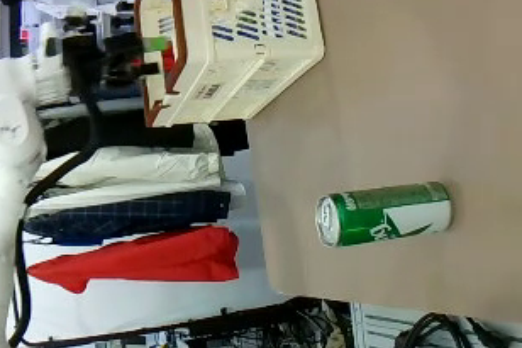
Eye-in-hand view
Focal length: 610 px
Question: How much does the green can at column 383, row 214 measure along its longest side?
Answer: approx. 14.0 cm

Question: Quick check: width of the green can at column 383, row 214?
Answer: approx. 4.9 cm

